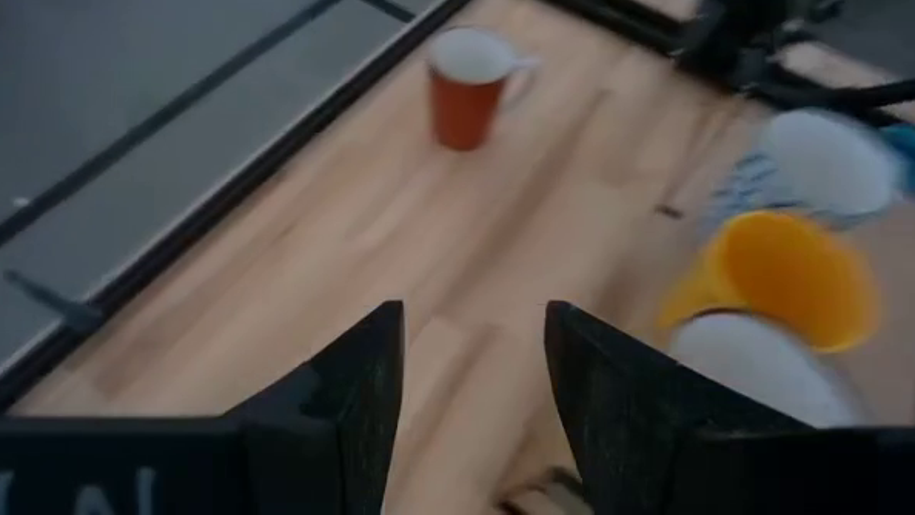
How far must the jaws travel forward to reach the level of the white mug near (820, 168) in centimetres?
21.8
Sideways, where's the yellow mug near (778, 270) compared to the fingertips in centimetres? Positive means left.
-20.6
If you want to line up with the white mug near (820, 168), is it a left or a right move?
right
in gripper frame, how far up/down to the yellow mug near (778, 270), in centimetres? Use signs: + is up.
-6.9
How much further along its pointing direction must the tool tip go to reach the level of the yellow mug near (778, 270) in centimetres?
19.4
